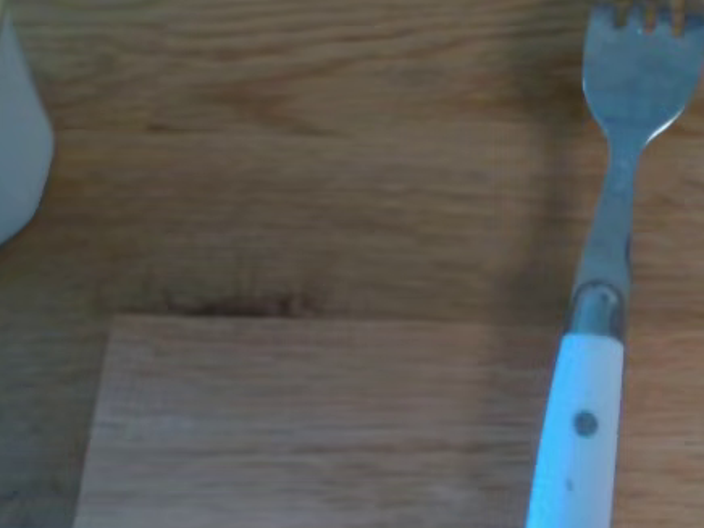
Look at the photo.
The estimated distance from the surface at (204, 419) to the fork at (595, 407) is 8.6 centimeters.
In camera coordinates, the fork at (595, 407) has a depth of 19.3 centimeters.
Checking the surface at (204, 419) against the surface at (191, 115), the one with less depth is the surface at (204, 419).
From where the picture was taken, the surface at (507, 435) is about 21.0 centimeters away.
